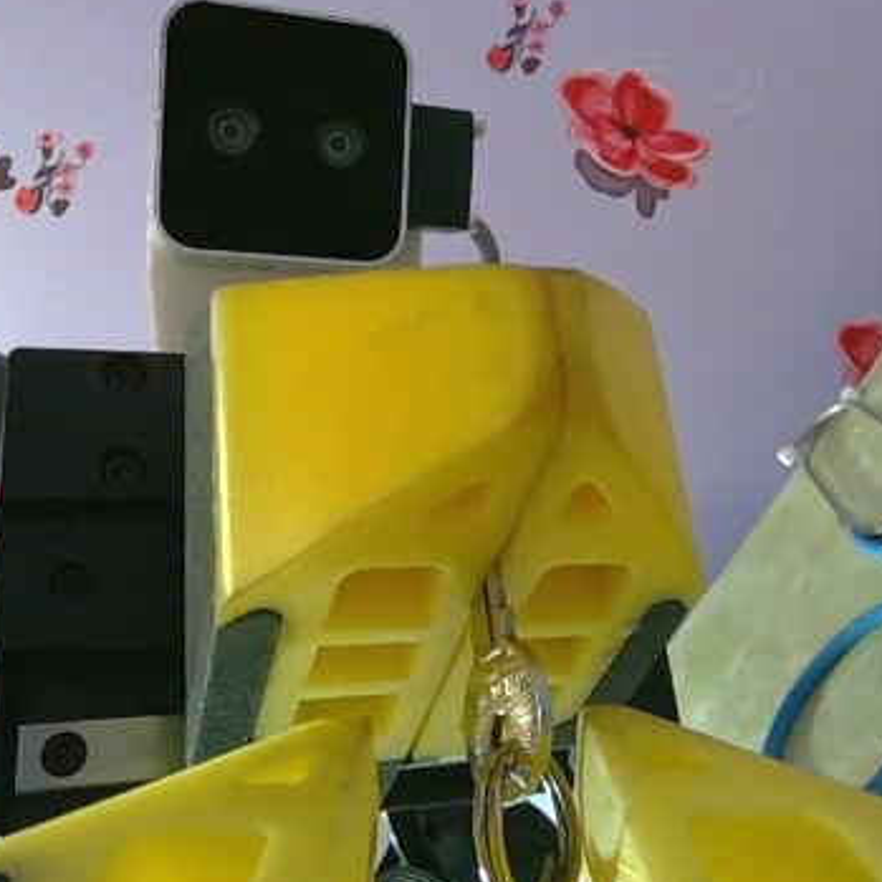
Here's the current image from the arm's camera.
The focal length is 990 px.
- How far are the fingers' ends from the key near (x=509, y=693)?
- The key near (x=509, y=693) is 0.008 meters away.
